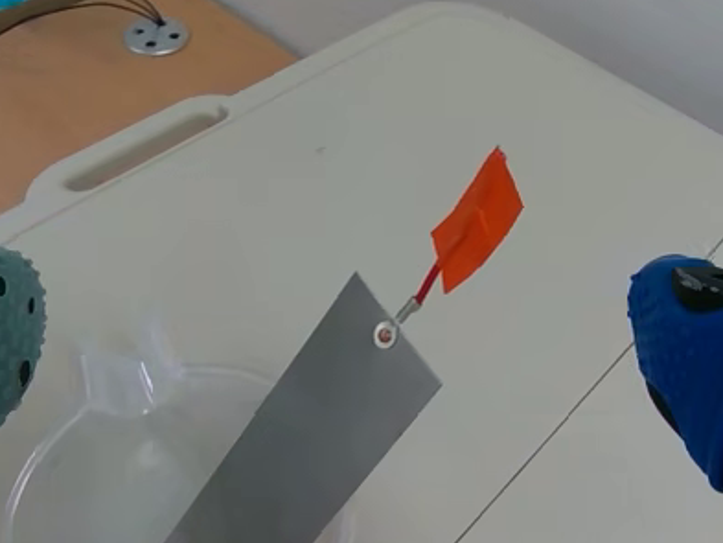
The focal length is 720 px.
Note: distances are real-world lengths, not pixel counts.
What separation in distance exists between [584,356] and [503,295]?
5.1 cm

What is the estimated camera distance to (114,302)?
35.2cm

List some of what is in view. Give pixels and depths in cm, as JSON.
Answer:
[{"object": "metal plate", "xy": [286, 497], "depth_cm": 21.4}]

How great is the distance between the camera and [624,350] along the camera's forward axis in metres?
0.355

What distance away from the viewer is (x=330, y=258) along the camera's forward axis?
1.243 feet

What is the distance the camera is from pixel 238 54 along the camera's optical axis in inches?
33.48

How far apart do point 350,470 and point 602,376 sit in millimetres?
190

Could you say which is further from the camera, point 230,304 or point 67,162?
point 67,162

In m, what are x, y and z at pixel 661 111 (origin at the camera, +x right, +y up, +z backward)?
(0.202, 0.108, -0.472)

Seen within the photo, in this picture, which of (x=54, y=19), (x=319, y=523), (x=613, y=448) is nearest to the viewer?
(x=319, y=523)

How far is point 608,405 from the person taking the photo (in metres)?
0.337

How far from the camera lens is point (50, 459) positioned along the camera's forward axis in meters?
0.286

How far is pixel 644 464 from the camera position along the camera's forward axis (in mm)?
319

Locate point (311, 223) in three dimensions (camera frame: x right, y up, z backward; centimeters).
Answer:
(-2.6, 2.6, -39.2)

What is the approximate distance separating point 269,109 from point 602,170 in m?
0.207

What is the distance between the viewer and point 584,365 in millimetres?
349

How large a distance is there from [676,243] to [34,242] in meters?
0.345

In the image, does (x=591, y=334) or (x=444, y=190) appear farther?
(x=444, y=190)
